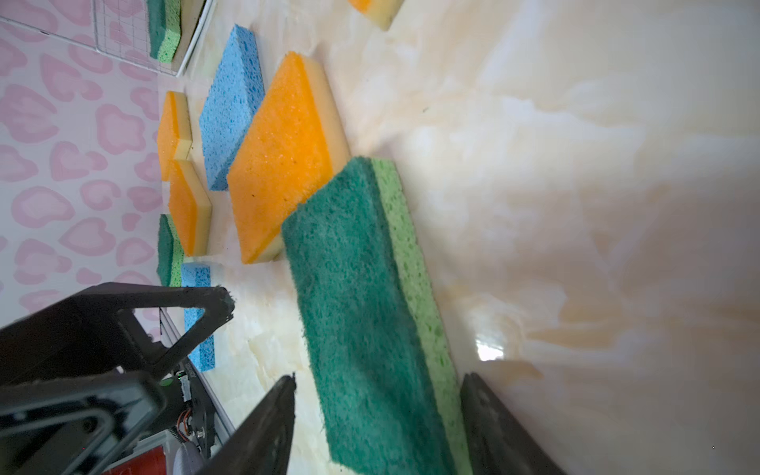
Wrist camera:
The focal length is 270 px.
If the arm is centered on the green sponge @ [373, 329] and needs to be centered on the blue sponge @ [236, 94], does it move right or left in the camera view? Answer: Left.
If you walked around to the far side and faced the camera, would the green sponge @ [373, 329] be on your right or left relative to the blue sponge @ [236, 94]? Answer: Left.
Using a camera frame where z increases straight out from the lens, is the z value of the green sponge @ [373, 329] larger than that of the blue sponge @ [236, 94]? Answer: No.
